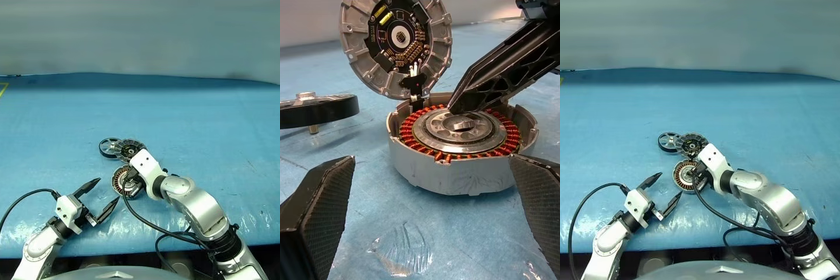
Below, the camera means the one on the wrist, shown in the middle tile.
the spoked rotor seen at 304,110 depth from viewpoint (centimetres):
16.7
the lid seen at 397,43 depth from viewpoint (centimetres):
17.6
the point at 455,196 depth from viewpoint (centimetres):
14.0
the point at 442,28 depth from viewpoint (centimetres):
19.2
